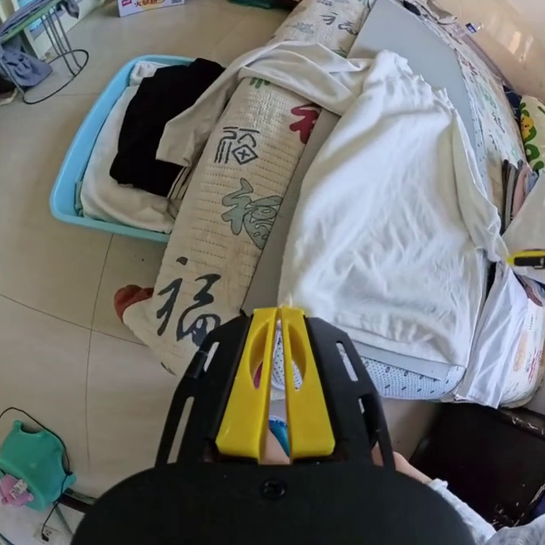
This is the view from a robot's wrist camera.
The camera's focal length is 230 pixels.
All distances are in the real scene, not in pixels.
**How much distance lies between pixel 361,273 and pixel 443,259, point to point? A rough figure will do. Answer in a sentence.**
The segment joining pixel 361,273 and pixel 443,259 has a length of 194 mm.

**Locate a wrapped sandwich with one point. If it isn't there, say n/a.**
n/a

**Estimate how far pixel 346,259 lies from the white long sleeve near 384,215 in the physical scene. A rough figure will do. Answer in a sentence. If it isn't there, say n/a.**
The Euclidean distance from the white long sleeve near 384,215 to pixel 346,259 measures 103 mm.

